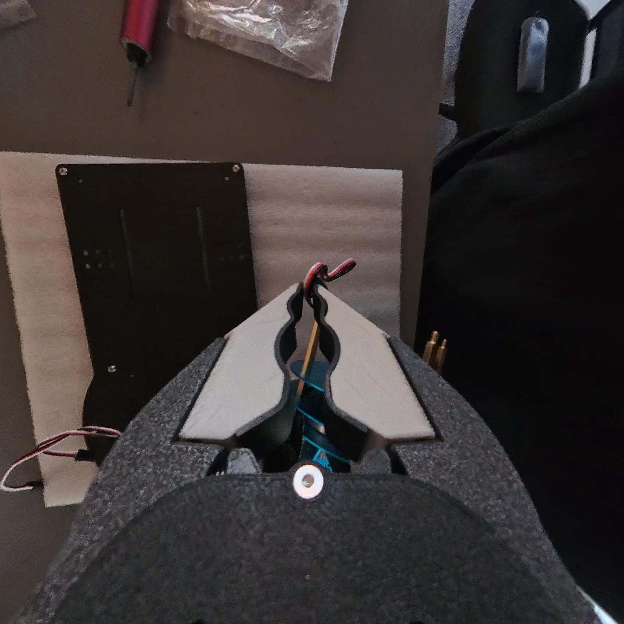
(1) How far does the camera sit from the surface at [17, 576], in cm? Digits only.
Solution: 22.8
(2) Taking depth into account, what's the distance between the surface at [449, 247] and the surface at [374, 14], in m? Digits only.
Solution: 0.202
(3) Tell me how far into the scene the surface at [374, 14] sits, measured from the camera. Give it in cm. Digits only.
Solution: 21.5
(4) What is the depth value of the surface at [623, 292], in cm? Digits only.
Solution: 13.9
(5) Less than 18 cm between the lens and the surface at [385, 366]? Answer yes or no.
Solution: yes
